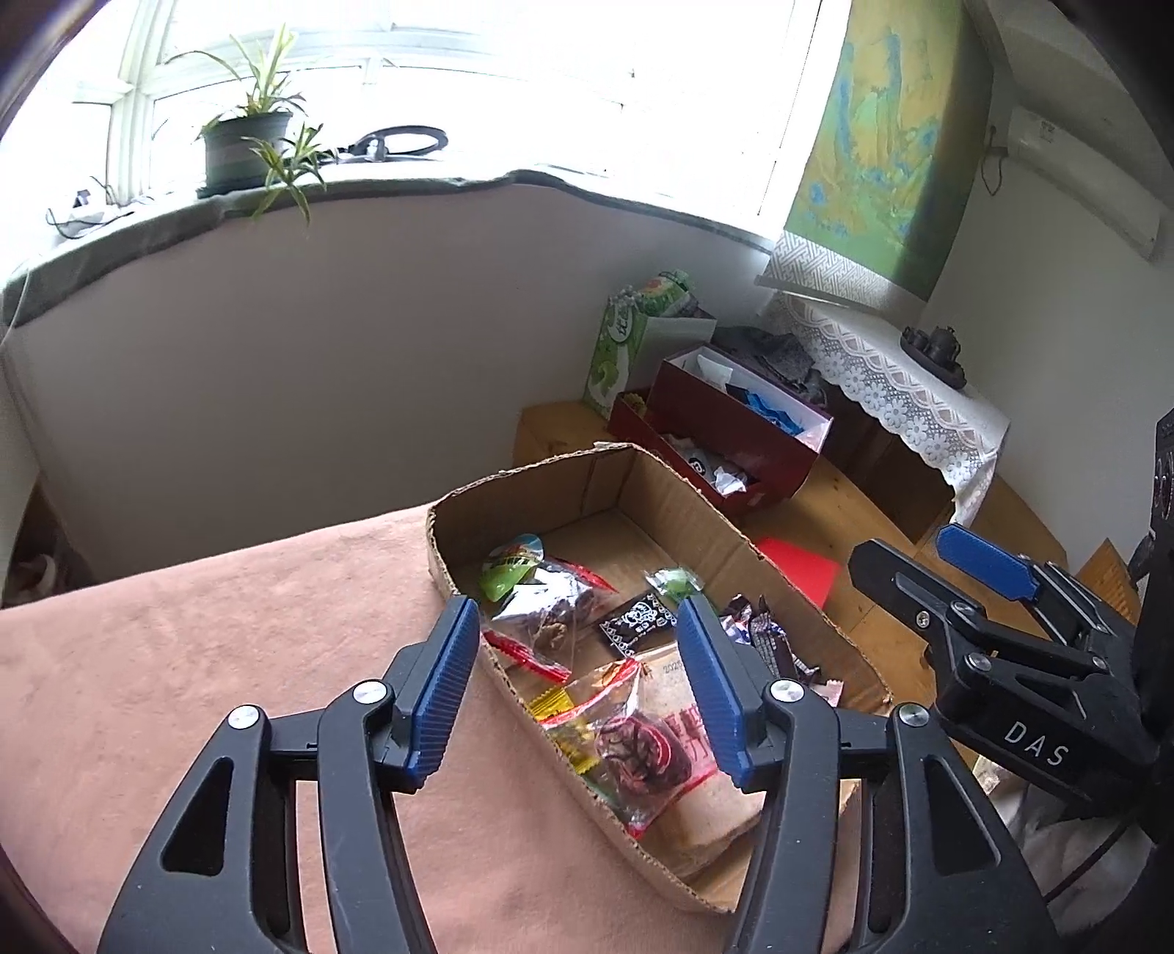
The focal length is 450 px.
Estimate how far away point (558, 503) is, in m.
0.315
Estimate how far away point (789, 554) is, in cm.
67.4
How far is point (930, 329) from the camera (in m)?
1.587
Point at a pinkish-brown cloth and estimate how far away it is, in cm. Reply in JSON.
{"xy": [221, 646], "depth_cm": 19.9}
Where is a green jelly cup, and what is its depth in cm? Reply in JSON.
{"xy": [511, 569], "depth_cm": 26.3}
